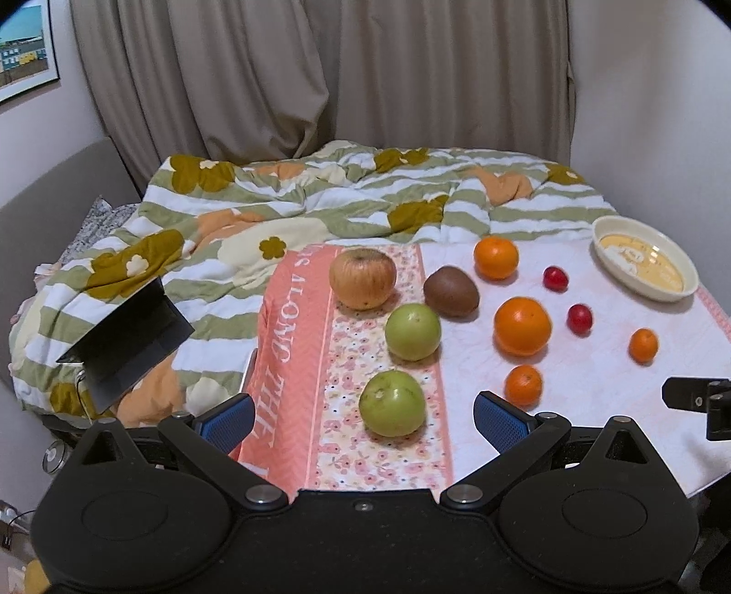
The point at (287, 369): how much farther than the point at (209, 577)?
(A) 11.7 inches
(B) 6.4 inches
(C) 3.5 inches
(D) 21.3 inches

(A)

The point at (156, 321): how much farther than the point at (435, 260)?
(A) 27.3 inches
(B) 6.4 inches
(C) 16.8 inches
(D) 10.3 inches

(D)

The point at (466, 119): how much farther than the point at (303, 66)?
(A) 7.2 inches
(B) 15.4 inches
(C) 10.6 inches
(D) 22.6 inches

(C)

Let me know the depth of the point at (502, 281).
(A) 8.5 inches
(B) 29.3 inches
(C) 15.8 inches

(C)

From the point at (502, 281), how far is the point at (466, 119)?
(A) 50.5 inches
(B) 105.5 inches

(A)

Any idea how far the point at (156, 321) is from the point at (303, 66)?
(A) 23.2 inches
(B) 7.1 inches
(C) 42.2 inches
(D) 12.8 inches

(C)

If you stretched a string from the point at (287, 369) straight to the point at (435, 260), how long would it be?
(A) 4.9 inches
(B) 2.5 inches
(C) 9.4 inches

(C)

